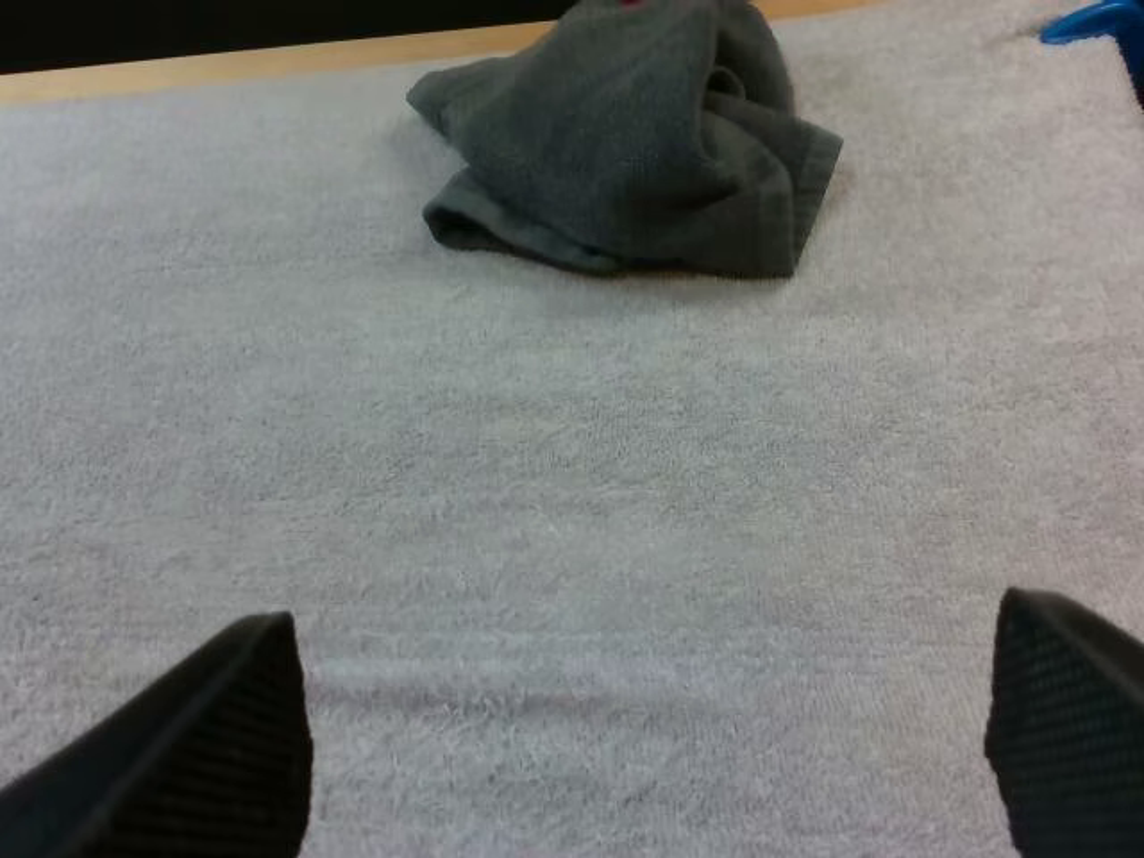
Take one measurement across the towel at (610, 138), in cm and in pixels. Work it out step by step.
True size ≈ 19.4 cm
Endpoints: (447, 138), (839, 138)
Size in the image = 839 - 447 = 392 px
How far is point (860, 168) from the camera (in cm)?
54.0
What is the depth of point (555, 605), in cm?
39.5
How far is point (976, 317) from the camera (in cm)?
45.7
